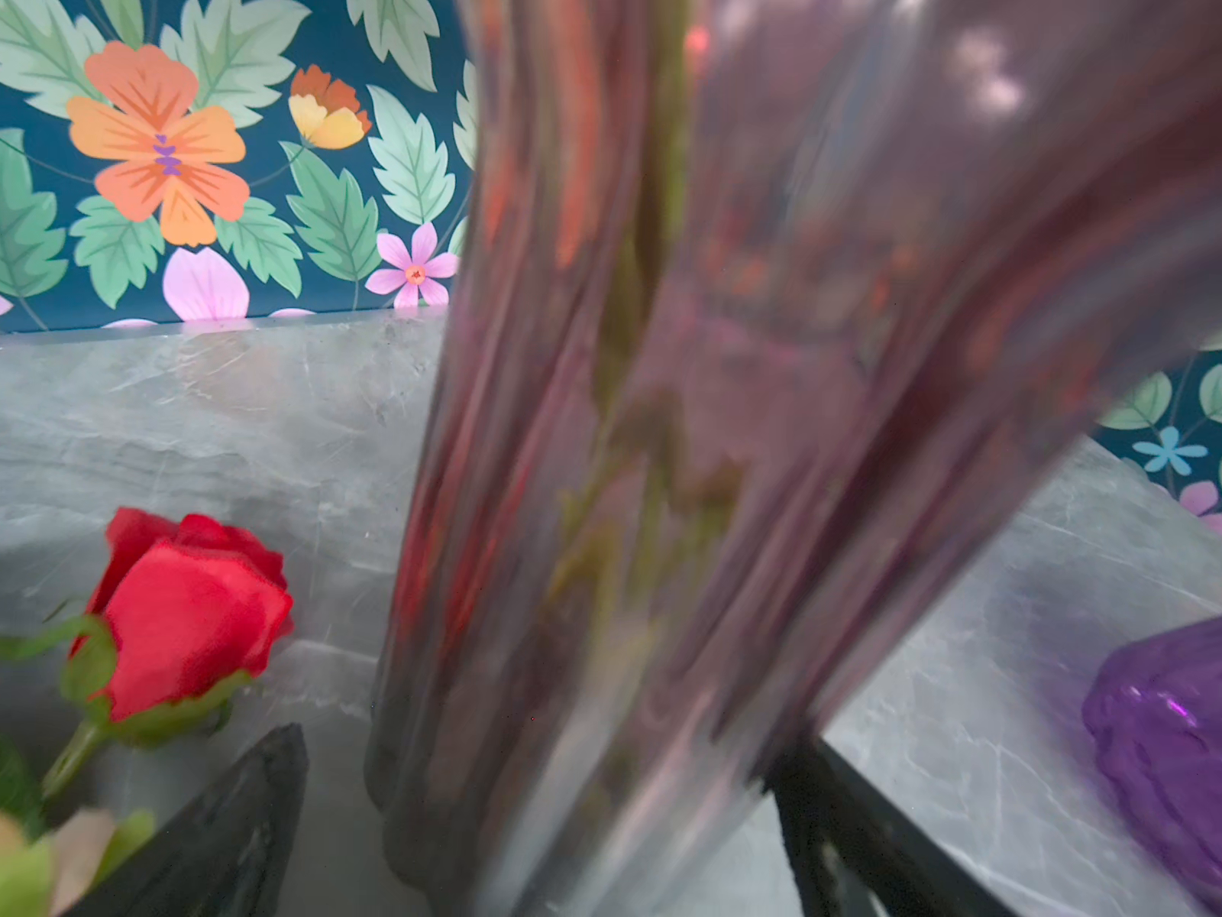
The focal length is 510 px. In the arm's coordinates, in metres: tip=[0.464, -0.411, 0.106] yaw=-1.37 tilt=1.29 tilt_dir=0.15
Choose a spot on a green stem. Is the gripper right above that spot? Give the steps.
Green stem: at (87, 740)
Where the gripper would land: (490, 869)
Gap right in the picture ~ -0.111 m
Gap up in the picture ~ 0.020 m
Picture right, in the arm's axes = (cos(yaw), sin(yaw)) = (cos(-1.37), sin(-1.37)) = (0.199, -0.980)
Picture up, in the arm's axes = (-sin(yaw), cos(yaw)) = (0.980, 0.199)
Move = gap right * picture right + gap up * picture up = -0.111 * (0.199, -0.980) + 0.020 * (0.980, 0.199) = (-0.002, 0.113) m
New position = tip + move = (0.464, -0.411) + (-0.002, 0.113) = (0.462, -0.298) m
Length of the move = sqrt((-0.002)**2 + 0.113**2) = 0.113 m
Lined up (within 0.02 m)? 0.113 >= 0.02, so no
